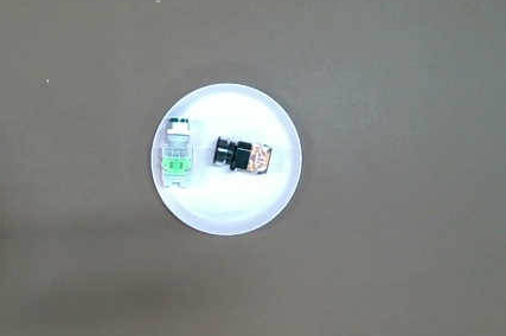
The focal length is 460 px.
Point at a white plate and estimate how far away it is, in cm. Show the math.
Position in the image: (225, 202)
Opposite edges: (172, 212), (279, 106)
Span in pixels = sqrt((279 - 172)^2 + (212 - 106)^2) = 151 px
Physical span: about 18.6 cm
Depth = focal length * physical span / span in pixels = 460 * 18.6 / 151 = 56.7 cm
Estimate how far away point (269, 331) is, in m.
0.616
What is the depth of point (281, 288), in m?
0.606
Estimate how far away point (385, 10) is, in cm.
54.7
